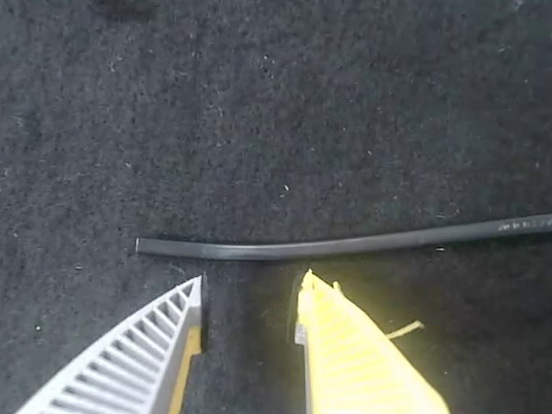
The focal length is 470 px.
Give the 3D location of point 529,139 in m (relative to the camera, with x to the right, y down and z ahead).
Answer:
(0.070, -0.019, 0.133)

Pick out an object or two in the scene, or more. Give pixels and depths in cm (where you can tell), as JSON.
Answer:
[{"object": "black cord", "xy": [346, 245]}, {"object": "worktop", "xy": [244, 95], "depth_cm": 14.5}]

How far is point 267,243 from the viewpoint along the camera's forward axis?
0.138 m

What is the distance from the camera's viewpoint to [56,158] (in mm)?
150

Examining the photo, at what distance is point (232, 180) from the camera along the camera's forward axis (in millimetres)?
142

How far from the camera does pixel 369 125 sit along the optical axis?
0.457ft

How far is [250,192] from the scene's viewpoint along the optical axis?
14.1 cm

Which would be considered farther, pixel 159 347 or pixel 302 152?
pixel 302 152

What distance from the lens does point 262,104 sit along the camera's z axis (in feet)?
0.473

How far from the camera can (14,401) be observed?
0.467 ft

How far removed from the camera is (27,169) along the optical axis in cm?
15.1

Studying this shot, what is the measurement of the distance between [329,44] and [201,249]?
2.88 inches

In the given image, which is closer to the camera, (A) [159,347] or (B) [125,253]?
(A) [159,347]

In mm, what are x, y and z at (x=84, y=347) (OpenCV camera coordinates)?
(-59, 43, 141)

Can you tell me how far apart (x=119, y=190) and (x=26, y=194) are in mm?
32

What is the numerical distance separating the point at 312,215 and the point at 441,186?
0.037 m

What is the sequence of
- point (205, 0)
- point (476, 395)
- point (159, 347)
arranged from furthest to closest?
1. point (205, 0)
2. point (476, 395)
3. point (159, 347)
